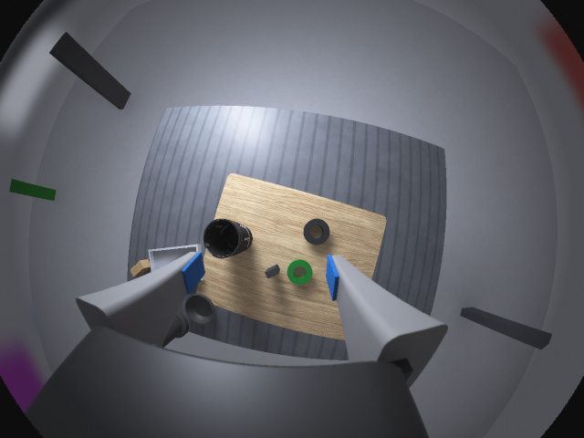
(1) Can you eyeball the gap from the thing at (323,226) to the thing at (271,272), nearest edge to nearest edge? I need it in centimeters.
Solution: 9.2
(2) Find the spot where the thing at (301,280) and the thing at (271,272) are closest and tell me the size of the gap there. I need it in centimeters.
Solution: 1.8
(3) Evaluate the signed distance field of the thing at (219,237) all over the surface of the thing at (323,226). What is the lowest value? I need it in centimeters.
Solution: 12.6
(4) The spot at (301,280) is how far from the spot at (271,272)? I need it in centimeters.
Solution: 8.5
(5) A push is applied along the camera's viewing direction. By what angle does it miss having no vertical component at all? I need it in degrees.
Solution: 85
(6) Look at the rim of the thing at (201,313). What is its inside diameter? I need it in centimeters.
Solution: 7.9
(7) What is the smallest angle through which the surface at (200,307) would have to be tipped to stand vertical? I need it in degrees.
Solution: 89
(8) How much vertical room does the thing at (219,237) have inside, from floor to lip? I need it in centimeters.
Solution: 13.0
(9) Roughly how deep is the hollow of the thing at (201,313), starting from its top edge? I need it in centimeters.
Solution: 2.6
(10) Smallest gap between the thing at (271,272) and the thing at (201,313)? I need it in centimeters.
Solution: 17.0
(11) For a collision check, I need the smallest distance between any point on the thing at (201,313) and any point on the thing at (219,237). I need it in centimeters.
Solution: 13.9
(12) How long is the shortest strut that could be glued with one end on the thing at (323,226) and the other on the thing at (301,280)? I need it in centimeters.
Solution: 4.4
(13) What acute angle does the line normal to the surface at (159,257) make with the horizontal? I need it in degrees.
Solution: 89
